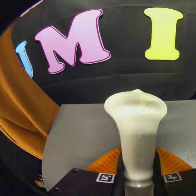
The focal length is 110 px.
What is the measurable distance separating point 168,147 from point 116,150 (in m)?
0.08

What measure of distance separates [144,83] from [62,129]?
518 mm

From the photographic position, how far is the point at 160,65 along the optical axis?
47.7 cm

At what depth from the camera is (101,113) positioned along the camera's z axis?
214 millimetres

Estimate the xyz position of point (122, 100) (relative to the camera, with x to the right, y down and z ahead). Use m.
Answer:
(0.035, 0.004, 0.153)

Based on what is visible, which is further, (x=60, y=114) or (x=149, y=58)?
(x=149, y=58)

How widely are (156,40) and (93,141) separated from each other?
19.86 inches

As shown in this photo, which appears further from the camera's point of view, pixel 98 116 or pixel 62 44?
pixel 62 44

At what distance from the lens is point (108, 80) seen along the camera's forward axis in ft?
1.94

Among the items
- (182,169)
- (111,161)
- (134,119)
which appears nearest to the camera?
(182,169)

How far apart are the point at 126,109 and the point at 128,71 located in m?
0.44

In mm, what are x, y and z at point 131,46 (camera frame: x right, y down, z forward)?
(128, -274, 431)

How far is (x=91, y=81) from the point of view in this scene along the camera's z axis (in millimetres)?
611

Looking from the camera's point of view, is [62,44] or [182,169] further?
[62,44]

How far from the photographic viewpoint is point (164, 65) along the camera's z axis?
18.58 inches

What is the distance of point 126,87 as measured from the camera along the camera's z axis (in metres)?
0.61

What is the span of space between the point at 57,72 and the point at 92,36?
293mm

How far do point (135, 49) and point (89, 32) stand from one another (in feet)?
0.77

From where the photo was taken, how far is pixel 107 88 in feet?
2.09

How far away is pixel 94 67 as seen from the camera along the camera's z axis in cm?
54.0

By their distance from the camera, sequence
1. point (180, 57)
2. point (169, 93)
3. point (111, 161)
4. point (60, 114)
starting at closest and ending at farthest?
point (111, 161) < point (60, 114) < point (180, 57) < point (169, 93)

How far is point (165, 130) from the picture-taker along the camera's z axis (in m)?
0.14

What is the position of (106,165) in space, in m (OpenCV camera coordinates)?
(0.001, 0.076, 0.090)
